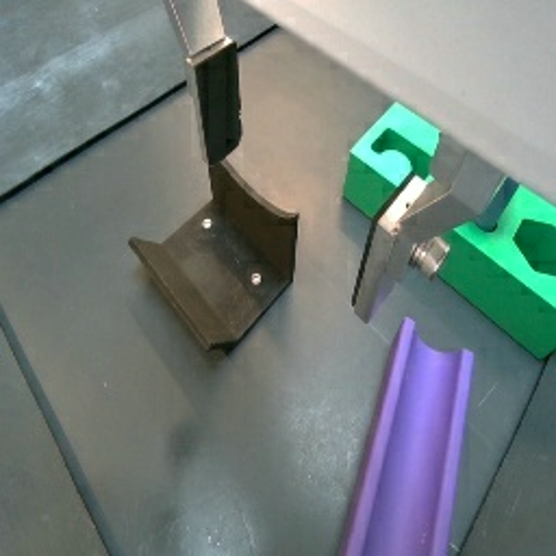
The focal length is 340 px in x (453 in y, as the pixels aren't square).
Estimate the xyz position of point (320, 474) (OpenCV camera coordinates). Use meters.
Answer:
(0.038, 0.116, 0.265)

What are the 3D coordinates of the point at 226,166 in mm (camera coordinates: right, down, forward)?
(-43, -81, 329)

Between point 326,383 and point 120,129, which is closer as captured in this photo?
point 326,383

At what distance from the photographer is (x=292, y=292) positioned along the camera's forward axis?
33.9cm

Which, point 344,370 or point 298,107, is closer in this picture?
point 344,370

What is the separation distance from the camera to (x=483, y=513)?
9.63 inches

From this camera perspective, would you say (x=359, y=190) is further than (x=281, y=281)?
Yes

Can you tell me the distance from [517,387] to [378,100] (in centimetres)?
32.6

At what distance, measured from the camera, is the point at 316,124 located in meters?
0.45

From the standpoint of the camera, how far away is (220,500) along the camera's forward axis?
25.7cm

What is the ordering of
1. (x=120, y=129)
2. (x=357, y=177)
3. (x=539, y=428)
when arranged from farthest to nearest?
(x=120, y=129) > (x=357, y=177) > (x=539, y=428)

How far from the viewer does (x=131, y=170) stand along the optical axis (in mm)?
413

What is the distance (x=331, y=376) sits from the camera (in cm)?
30.1

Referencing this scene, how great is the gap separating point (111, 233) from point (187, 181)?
0.10 metres

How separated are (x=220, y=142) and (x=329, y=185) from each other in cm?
26.0

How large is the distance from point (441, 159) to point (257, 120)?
0.39 meters

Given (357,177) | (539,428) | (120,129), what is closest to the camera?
(539,428)

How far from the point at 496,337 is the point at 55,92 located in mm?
529

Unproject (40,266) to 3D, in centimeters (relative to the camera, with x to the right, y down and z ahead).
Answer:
(-24.1, -0.9, 35.0)

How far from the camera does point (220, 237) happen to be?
358 mm

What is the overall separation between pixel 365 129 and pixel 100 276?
35.2 centimetres

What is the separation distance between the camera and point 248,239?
1.170ft

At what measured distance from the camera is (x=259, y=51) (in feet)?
1.74
